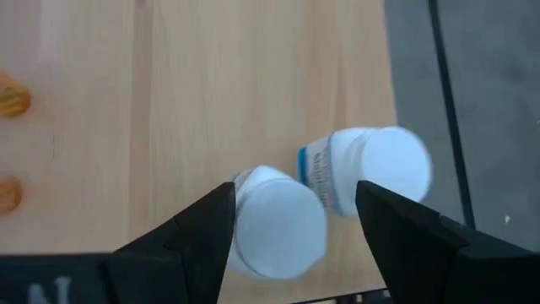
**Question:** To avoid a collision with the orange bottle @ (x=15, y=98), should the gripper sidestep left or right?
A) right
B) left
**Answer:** A

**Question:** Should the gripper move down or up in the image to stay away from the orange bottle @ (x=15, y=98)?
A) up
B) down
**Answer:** B

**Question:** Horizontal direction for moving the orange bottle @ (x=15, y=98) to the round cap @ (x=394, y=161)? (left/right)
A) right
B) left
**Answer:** A

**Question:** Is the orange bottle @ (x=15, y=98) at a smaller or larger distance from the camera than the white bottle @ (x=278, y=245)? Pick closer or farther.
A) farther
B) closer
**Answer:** A

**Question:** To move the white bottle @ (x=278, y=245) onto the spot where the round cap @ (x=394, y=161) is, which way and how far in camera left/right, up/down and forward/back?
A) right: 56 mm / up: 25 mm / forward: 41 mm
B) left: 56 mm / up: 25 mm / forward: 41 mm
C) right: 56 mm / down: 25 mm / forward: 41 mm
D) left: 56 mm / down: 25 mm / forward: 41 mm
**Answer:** A

